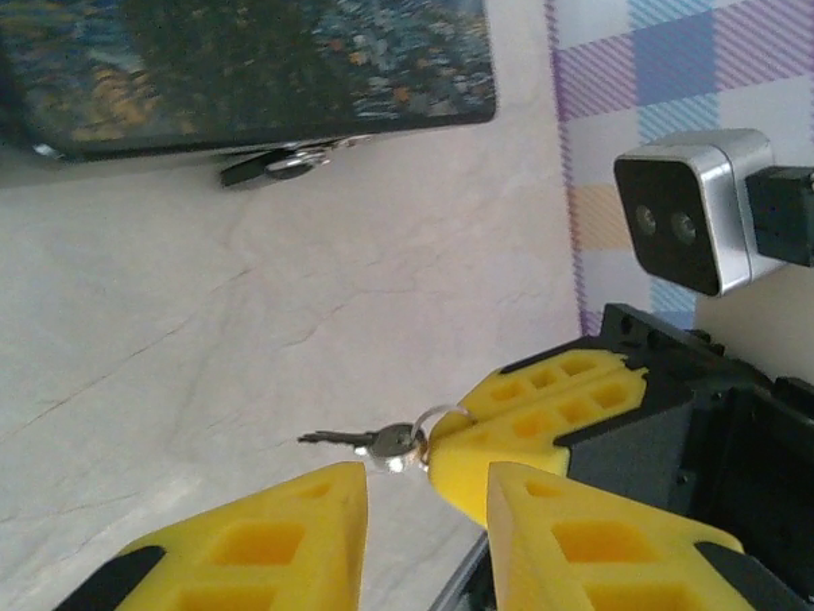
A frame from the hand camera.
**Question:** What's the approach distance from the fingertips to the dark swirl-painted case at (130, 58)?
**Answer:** about 0.072 m

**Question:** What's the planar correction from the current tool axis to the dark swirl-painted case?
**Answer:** 0.073 m to the left / 0.067 m up

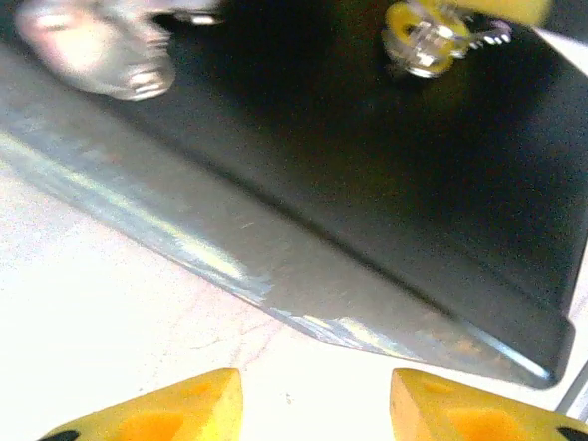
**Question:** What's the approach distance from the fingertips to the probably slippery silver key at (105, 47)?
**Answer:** about 0.007 m

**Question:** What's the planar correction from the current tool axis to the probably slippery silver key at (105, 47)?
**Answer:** 0.037 m to the left / 0.073 m up

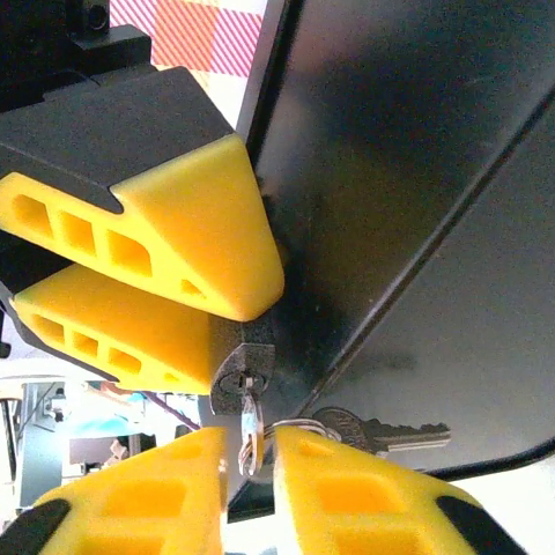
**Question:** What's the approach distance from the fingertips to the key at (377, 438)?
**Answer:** about 0.014 m

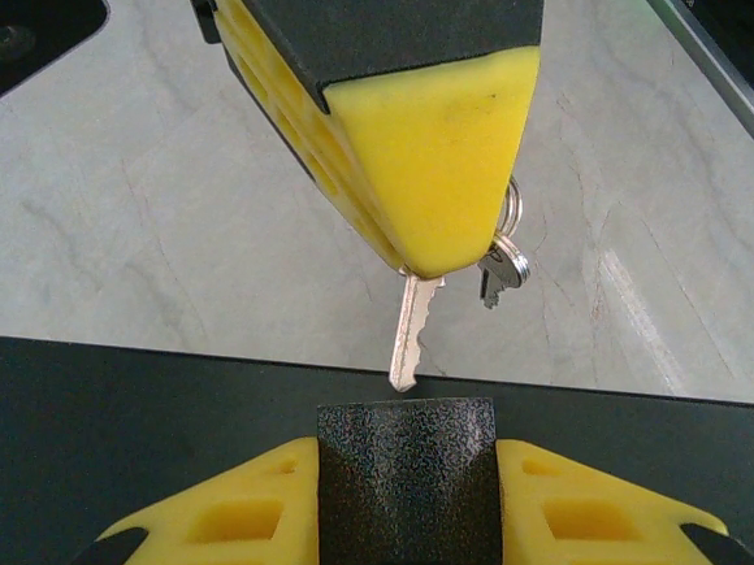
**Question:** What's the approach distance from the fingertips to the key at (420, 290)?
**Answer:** about 0.016 m

